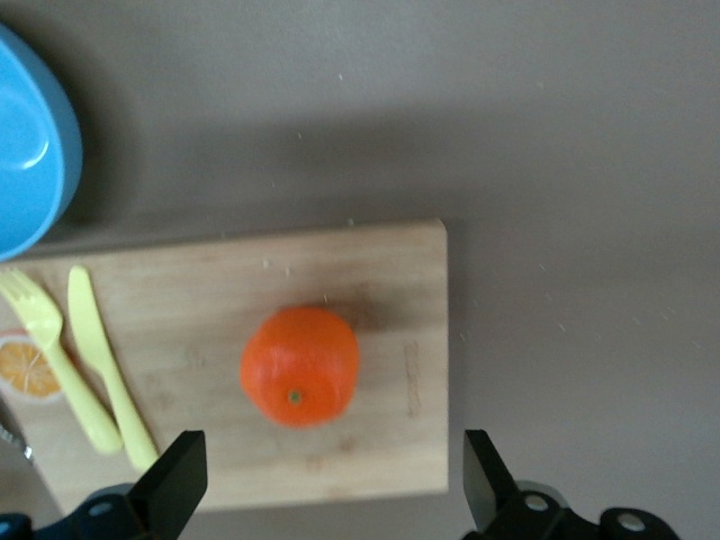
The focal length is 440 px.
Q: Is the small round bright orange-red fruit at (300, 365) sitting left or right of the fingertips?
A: Easy: left.
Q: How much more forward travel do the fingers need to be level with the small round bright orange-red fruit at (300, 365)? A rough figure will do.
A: Approximately 8 centimeters.
